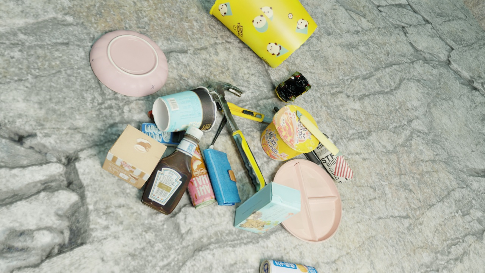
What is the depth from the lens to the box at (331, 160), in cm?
103.2
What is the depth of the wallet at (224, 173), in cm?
81.9
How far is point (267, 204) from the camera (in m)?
0.76
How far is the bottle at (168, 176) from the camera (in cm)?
75.7
